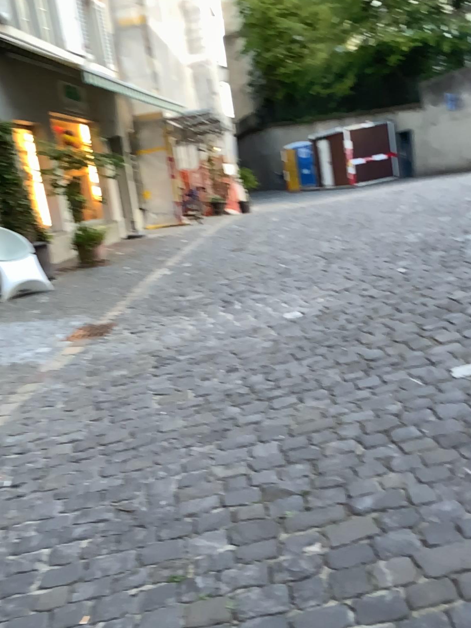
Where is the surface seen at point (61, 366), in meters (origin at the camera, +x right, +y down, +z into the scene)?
(-1.25, 0.38, 4.78)

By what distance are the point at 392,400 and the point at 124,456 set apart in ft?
4.17

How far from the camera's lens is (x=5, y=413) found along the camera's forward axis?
4036 millimetres

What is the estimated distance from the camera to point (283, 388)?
11.4ft

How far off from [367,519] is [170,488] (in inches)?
34.4

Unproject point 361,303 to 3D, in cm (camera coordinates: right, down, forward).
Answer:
(91, -7, 478)

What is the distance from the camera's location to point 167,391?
384 cm

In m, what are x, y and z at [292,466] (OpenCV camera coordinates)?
(0.23, 0.61, 2.64)

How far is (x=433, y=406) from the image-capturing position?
2.88m

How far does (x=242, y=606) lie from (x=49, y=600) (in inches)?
26.4

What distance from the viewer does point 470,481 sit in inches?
88.4

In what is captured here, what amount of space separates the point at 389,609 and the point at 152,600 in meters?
0.72

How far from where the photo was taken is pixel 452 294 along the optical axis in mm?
4476

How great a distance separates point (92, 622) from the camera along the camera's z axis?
1980 millimetres

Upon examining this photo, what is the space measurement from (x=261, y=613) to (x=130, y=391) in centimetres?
226

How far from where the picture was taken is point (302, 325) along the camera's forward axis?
4555mm

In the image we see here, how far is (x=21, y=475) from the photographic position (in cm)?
313
